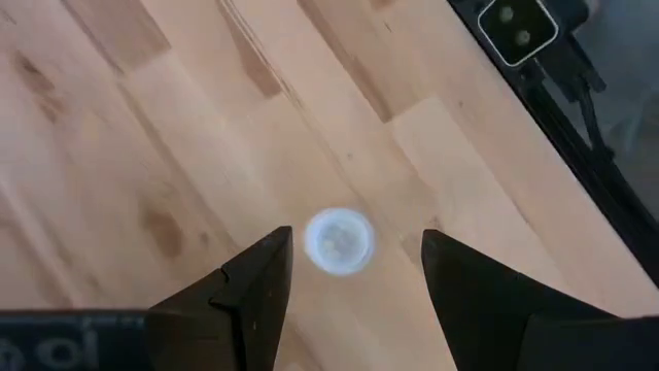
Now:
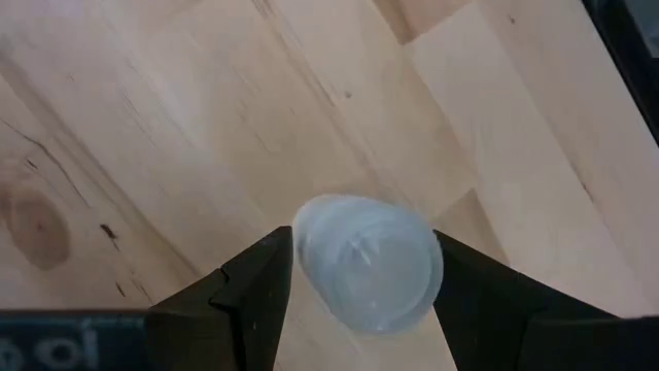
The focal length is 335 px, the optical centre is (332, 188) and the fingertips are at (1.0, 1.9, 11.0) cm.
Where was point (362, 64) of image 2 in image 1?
[359, 136]
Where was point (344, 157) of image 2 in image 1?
[346, 194]
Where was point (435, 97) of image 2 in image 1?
[407, 156]
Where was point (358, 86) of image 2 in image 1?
[356, 150]
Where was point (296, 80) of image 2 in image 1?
[316, 147]
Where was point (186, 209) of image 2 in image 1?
[249, 226]
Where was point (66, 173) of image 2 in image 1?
[183, 202]
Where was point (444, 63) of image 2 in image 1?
[414, 134]
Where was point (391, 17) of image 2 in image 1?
[377, 106]
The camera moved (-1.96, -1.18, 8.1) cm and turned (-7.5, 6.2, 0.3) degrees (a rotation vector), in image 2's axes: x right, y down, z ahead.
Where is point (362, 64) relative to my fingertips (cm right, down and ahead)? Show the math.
Match in image 1: (359, 136)
Lens distortion: small
Corrected for the turn = (359, 136) rotated by (7.5, -6.2, -0.3) degrees = (323, 90)
Parallax in x = 323 - 362 = -39 px
Pixels from centre = 323 - 332 = -9 px
Depth = (focal length · move right - pixels from centre · move ahead) / parallax = (335 · (-1.96) - (-9) · 8.1) / (-39) = (-656.6 - (-72.9)) / (-39) = -583.7 / (-39) = 15.0 cm
Right of the camera = (x - centre x) · depth / focal length = (362 - 332) · 15.0 / 335 = 1.3 cm
Down from the camera = (y - centre y) · depth / focal length = (64 - 188) · 15.0 / 335 = -5.6 cm
Offset = (right, down, depth) - fingertips = (1.3, -5.6, 15.0) - (1.0, 1.9, 11.0) = (0.3, -7.5, 4.0) cm
Would closing now pinch that exact spot? no
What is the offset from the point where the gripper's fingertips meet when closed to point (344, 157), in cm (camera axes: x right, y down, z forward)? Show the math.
Match in image 1: (346, 194)
Lens distortion: small
Corrected for the turn = (346, 194) rotated by (7.5, -6.2, -0.3) degrees = (310, 150)
Parallax in x = 310 - 344 = -34 px
Pixels from centre = 310 - 332 = -22 px
Depth = (focal length · move right - pixels from centre · move ahead) / parallax = (335 · (-1.96) - (-22) · 8.1) / (-34) = (-656.6 - (-178.2)) / (-34) = -478.4 / (-34) = 14.1 cm
Right of the camera = (x - centre x) · depth / focal length = (344 - 332) · 14.1 / 335 = 0.5 cm
Down from the camera = (y - centre y) · depth / focal length = (157 - 188) · 14.1 / 335 = -1.3 cm
Offset = (right, down, depth) - fingertips = (0.5, -1.3, 14.1) - (1.0, 1.9, 11.0) = (-0.5, -3.2, 3.1) cm
Would closing now pinch that exact spot? no
